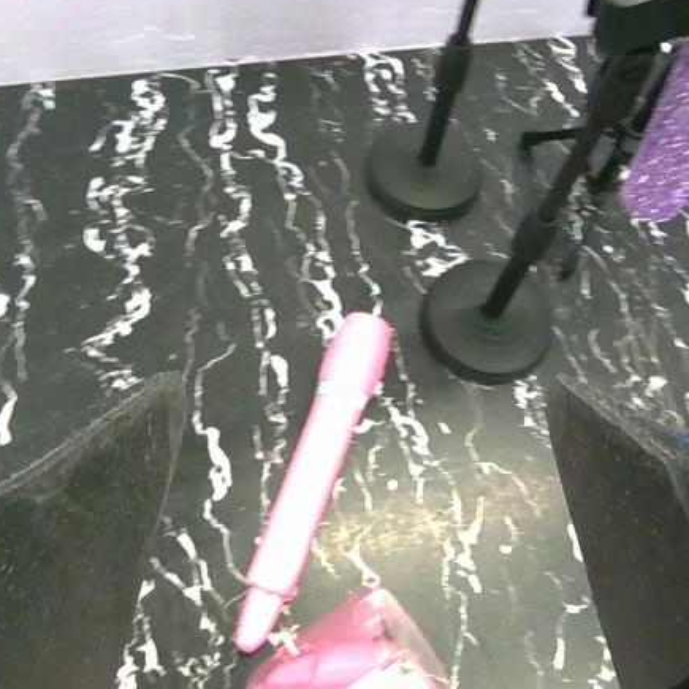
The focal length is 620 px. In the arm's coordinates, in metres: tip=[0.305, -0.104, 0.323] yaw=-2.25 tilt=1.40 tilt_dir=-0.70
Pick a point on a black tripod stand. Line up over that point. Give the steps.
Black tripod stand: at (425, 175)
Spot straight below the gripper: (315, 568)
Error right in the picture ≈ 0.082 m
Error up in the picture ≈ 0.332 m
Picture right, in the arm's axes = (cos(yaw), sin(yaw)) = (cos(-2.25), sin(-2.25)) = (-0.628, -0.778)
Picture up, in the arm's axes = (-sin(yaw), cos(yaw)) = (0.778, -0.628)
Move = error right * picture right + error up * picture up = 0.082 * (-0.628, -0.778) + 0.332 * (0.778, -0.628) = (0.207, -0.272) m
Target = tip + move = (0.305, -0.104) + (0.207, -0.272) = (0.512, -0.376) m
Distance to move = sqrt(0.207^2 + (-0.272)^2) = 0.342 m
Lined up before moving (within 0.02 m)? 0.342 >= 0.02, so no
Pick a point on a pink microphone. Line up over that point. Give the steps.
Pink microphone: at (355, 360)
Spot straight below the gripper: (315, 568)
Error right in the picture ≈ 0.020 m
Error up in the picture ≈ 0.134 m
Picture right, in the arm's axes = (cos(yaw), sin(yaw)) = (cos(-2.25), sin(-2.25)) = (-0.628, -0.778)
Picture up, in the arm's axes = (-sin(yaw), cos(yaw)) = (0.778, -0.628)
Move = error right * picture right + error up * picture up = 0.020 * (-0.628, -0.778) + 0.134 * (0.778, -0.628) = (0.092, -0.100) m
Target = tip + move = (0.305, -0.104) + (0.092, -0.100) = (0.397, -0.204) m
Distance to move = sqrt(0.092^2 + (-0.100)^2) = 0.136 m
Lined up before moving (within 0.02 m)? 0.136 >= 0.02, so no
